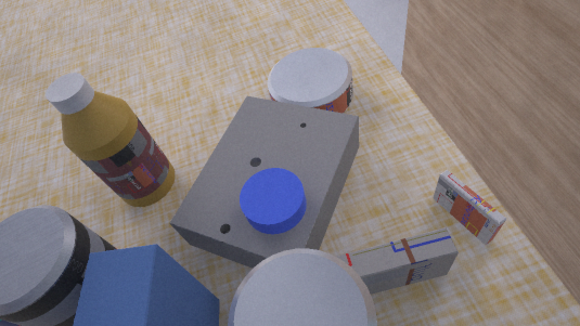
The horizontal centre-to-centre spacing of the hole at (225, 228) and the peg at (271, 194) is 42 mm.
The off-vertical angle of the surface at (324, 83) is 90 deg.
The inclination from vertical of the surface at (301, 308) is 90 deg.
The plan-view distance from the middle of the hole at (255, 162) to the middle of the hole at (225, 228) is 63 mm.
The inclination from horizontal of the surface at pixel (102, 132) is 58 deg.
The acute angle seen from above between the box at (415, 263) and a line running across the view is 13 deg.
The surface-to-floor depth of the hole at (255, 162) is 6 mm.
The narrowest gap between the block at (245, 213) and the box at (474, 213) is 73 mm.
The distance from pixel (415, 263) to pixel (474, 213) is 67 mm.
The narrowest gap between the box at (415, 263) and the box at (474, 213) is 32 mm.
